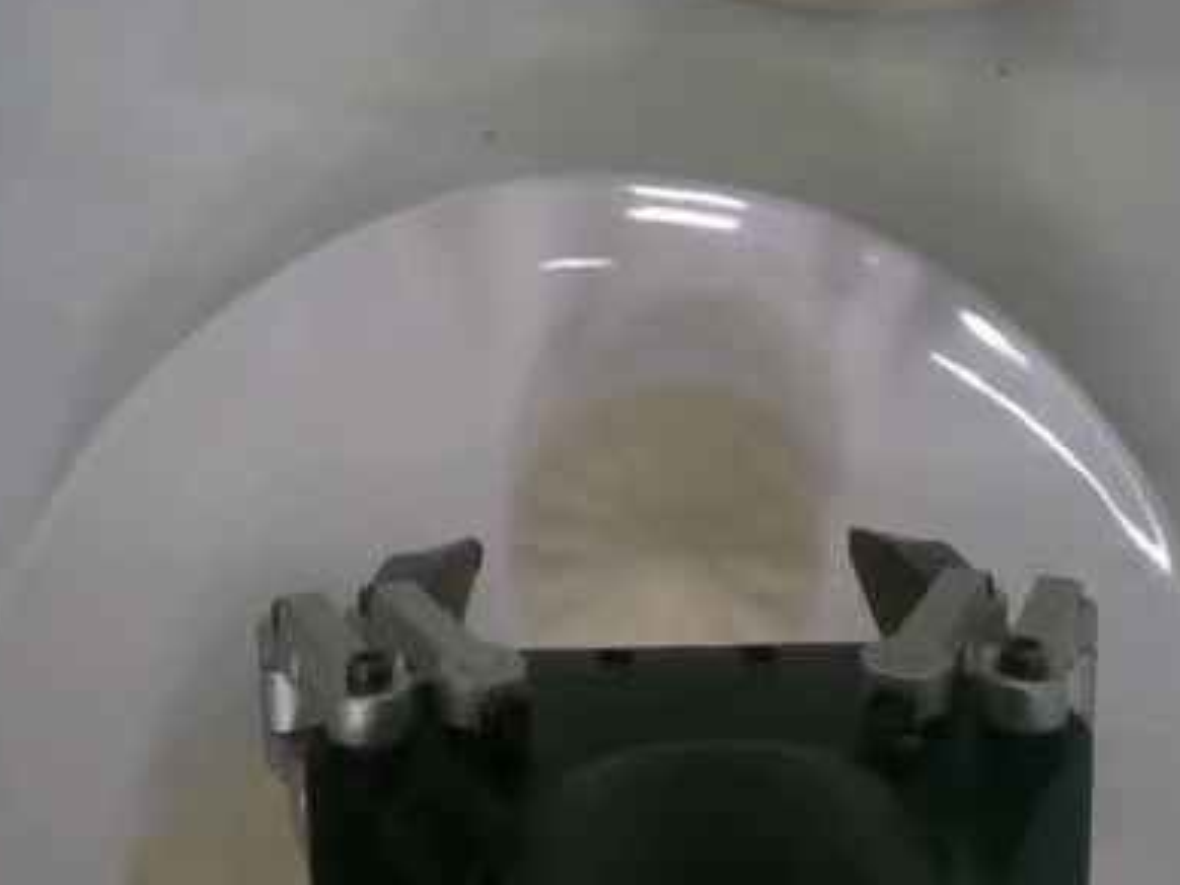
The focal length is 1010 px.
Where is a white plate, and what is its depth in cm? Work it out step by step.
Location: (545, 311)
Endpoints: (38, 532), (1166, 532)
Apparent size = 1166 - 38 = 1128 px
Real size ≈ 28.4 cm
Distance = focal length × real size / apparent size = 1010 × 28.4 / 1128 = 25.4 cm
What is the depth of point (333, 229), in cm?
28.0
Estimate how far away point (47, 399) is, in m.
0.270
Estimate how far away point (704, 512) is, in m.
0.271
